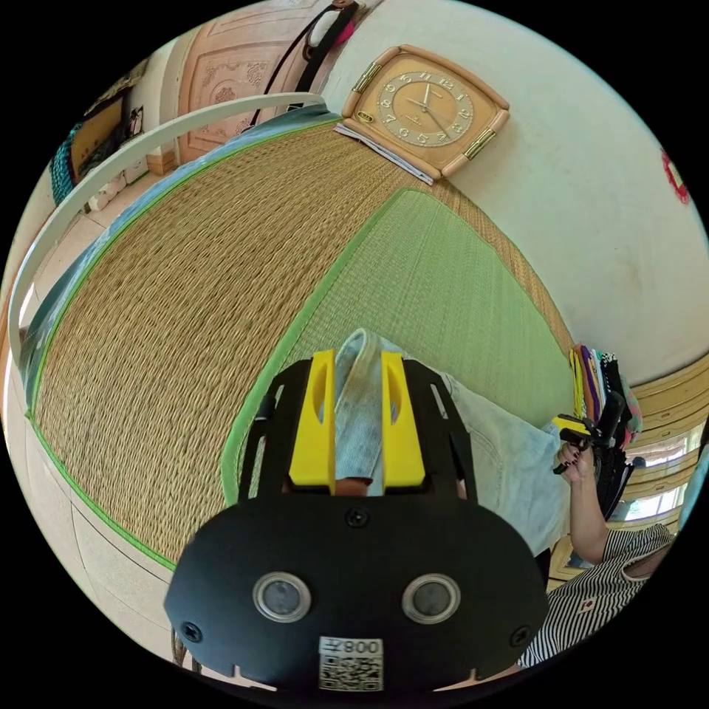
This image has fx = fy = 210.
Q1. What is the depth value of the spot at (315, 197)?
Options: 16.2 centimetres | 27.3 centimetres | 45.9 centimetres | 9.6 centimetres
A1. 27.3 centimetres

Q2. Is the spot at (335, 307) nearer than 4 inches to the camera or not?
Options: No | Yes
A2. No

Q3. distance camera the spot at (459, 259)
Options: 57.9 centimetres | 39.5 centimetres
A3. 39.5 centimetres

